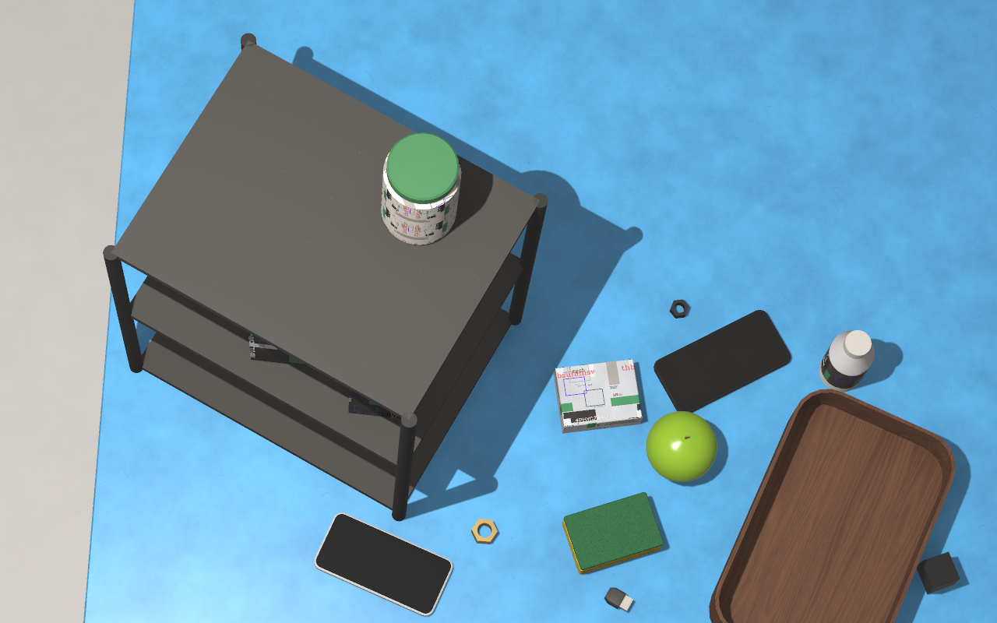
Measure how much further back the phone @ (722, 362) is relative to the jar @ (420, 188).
About 1.7ft.
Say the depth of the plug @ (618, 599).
Close to 10.4ft.
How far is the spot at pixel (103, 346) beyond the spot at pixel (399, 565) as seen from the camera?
by 2.5ft
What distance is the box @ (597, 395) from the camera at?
Somewhere near 10.6ft.
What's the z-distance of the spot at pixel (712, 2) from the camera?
Somewhere near 11.2ft.
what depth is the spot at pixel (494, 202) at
About 9.5ft.
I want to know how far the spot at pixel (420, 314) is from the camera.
Estimated at 9.4ft.
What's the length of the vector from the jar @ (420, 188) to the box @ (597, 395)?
approx 1.8ft
